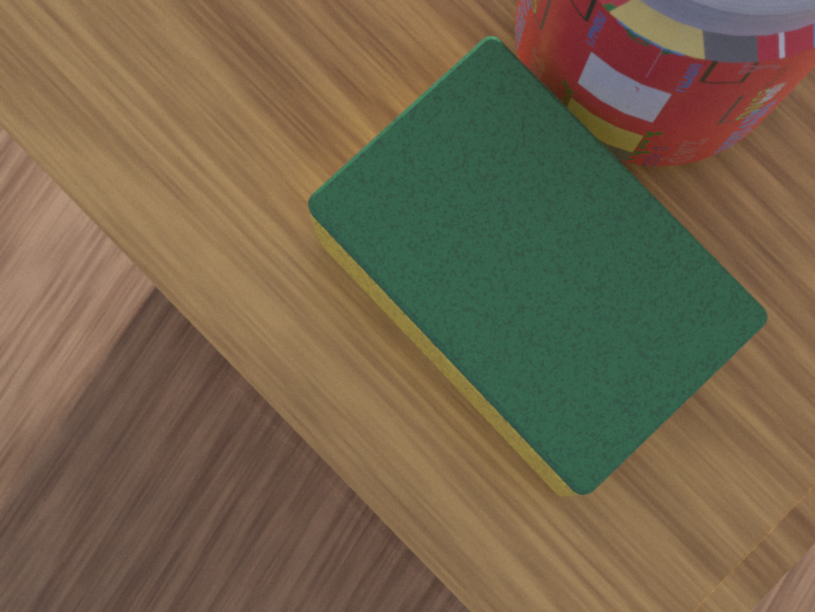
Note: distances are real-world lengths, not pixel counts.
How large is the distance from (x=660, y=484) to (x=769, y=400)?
3.4cm

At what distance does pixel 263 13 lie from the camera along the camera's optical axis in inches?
13.83

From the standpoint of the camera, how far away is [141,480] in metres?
0.89

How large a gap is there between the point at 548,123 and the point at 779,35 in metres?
0.06

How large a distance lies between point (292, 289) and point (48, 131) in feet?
0.24

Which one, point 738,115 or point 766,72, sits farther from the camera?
point 738,115

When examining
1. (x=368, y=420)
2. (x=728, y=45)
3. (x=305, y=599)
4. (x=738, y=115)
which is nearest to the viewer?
(x=728, y=45)

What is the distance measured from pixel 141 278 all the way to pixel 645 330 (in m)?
0.65

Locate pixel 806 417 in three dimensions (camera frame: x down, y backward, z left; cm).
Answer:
(2.7, -33.8, -9.8)

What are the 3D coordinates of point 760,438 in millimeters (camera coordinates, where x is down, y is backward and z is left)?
(32, -337, -87)

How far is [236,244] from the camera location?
0.34 metres

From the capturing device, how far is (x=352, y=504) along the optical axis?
88.6cm

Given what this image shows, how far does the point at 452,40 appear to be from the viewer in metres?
0.35

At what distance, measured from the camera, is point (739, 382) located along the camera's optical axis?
1.111 feet

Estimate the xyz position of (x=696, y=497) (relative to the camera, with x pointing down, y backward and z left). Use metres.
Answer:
(0.047, -0.334, -0.070)

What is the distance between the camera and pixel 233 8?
35.1 cm

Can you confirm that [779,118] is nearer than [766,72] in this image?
No

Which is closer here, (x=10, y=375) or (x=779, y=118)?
(x=779, y=118)

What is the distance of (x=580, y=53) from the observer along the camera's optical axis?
29.2cm

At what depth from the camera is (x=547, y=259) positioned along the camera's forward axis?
0.30 m

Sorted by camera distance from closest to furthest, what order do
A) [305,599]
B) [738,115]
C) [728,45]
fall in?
[728,45] → [738,115] → [305,599]

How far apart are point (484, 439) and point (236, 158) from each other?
0.09m

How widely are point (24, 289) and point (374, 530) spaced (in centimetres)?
27.9
